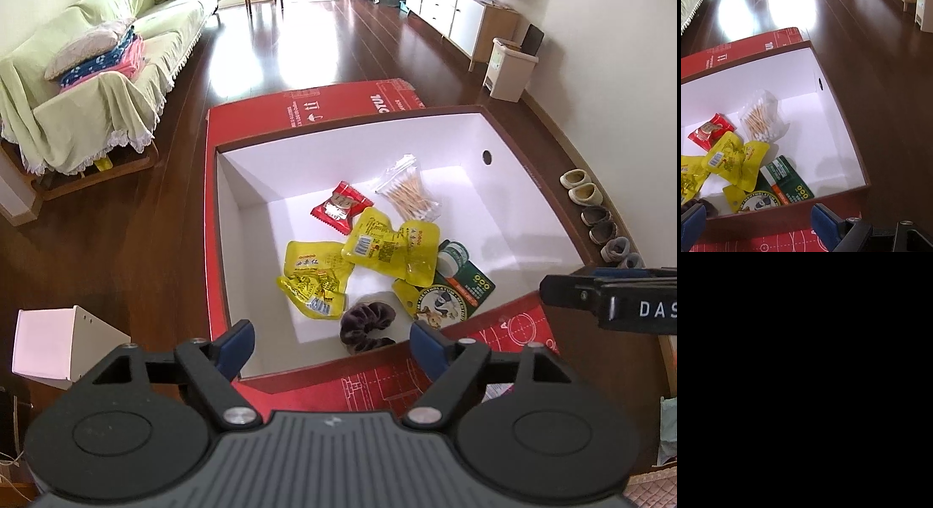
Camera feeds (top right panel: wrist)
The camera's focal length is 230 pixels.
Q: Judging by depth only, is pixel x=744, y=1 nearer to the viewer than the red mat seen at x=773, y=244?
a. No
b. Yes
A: a.
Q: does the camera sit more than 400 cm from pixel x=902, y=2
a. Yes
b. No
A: b.
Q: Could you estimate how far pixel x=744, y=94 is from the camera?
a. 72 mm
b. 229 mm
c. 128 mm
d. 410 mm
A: d.
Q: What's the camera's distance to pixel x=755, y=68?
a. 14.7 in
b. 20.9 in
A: a.
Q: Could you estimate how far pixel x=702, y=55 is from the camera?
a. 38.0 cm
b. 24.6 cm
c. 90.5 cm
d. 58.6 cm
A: d.
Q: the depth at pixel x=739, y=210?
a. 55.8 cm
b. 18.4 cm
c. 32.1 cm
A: c.
